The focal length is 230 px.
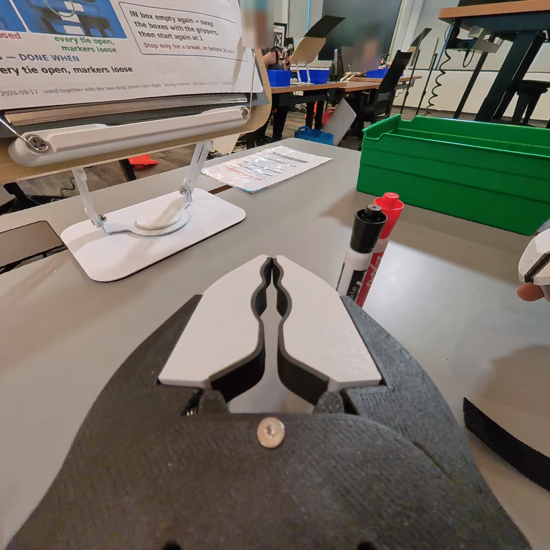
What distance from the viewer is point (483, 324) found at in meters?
0.221

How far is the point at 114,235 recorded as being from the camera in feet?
1.054

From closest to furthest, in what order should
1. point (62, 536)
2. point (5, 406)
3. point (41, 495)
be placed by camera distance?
point (62, 536) → point (41, 495) → point (5, 406)

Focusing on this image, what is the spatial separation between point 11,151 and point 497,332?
0.414 meters

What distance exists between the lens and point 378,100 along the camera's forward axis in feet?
9.329

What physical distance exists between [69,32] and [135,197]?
27.4cm

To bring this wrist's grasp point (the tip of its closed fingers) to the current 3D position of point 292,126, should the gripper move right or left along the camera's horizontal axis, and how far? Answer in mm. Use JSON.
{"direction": "right", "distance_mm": 325}

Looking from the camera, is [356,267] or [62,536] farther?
[356,267]

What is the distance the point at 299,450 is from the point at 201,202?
41.1 centimetres

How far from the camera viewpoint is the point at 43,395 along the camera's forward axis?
0.171 metres

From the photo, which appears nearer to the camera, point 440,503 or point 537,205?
point 440,503

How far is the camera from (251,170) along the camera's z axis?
1.733ft

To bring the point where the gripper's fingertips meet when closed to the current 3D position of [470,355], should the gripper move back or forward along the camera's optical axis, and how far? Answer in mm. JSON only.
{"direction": "forward", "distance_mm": 52}

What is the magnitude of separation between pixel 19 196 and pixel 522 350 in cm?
231.5

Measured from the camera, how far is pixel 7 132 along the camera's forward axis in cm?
15.2

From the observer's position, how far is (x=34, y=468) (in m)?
0.140

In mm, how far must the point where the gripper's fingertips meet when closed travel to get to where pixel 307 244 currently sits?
182

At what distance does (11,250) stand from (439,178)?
0.609 meters

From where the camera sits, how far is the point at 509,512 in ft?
0.420

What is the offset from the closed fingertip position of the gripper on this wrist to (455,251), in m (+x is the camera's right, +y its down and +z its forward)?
(0.242, -0.023, 0.163)

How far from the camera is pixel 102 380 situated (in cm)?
17.9

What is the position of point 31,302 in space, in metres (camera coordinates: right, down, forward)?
(-0.249, 0.028, 0.236)

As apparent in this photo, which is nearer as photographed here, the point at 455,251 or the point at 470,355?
the point at 470,355

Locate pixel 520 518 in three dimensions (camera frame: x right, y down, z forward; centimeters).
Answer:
(13.4, 13.4, 12.6)

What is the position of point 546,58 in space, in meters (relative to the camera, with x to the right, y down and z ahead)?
(5.011, -4.005, 4.264)

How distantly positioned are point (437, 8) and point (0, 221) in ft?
26.030

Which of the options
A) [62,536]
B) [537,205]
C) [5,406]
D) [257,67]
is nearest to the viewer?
[62,536]
